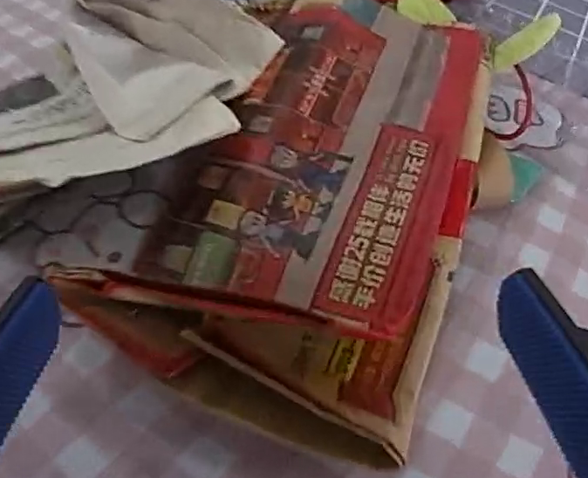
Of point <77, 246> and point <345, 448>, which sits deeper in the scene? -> point <77, 246>
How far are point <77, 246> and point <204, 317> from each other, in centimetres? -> 7.4
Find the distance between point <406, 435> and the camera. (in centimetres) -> 12.4
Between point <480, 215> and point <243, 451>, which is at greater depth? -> point <480, 215>
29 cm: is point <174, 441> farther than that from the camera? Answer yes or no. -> No
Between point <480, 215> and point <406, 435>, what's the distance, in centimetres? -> 10.0
